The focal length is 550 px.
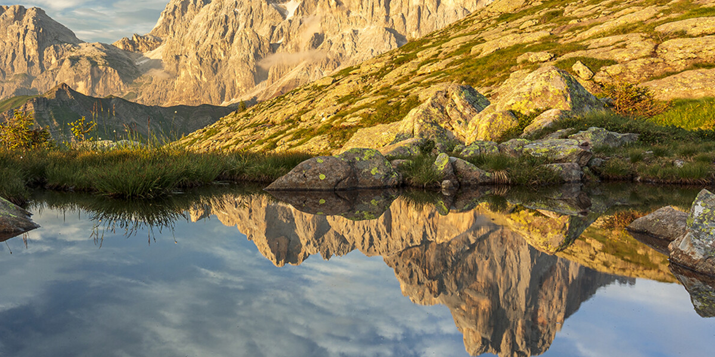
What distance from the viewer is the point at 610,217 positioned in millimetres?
13437

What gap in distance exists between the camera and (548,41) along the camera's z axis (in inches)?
2946

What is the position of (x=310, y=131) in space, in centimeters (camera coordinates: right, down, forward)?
(-648, -608, 7031)

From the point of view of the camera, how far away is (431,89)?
66.4m

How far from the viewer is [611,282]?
8356 mm

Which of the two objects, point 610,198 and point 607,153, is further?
point 607,153

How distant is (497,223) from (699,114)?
2579 centimetres

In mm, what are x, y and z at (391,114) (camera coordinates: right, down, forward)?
(3045, -7105, 61319)

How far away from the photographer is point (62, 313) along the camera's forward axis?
18.5 ft

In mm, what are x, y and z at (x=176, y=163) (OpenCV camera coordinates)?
(-5785, -457, 16627)

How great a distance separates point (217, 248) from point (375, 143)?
27424mm

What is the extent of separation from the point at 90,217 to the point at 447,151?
1540cm

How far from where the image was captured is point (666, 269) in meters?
9.30

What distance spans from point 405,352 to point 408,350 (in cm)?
6

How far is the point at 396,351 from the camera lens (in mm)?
5576

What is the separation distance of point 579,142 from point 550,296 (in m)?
16.1

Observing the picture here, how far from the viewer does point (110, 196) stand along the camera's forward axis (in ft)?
46.2

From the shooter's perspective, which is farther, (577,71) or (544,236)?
(577,71)

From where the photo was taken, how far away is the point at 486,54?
261ft

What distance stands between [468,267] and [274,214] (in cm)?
519

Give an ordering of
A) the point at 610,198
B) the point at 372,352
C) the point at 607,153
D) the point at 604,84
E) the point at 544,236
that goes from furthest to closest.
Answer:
the point at 604,84 → the point at 607,153 → the point at 610,198 → the point at 544,236 → the point at 372,352

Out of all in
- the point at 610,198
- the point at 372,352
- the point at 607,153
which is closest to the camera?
the point at 372,352

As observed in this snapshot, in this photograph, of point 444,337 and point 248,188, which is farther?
point 248,188
